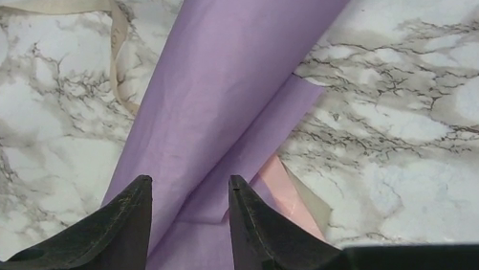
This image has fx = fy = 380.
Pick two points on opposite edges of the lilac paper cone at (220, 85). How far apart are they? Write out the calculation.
True size ≈ 12.9 cm
Endpoints: (159, 63), (302, 115)
Apparent size = √((302 - 159)² + (115 - 63)²) = 152 px
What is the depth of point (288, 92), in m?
0.335
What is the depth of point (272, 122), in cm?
32.4
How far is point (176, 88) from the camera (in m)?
0.289
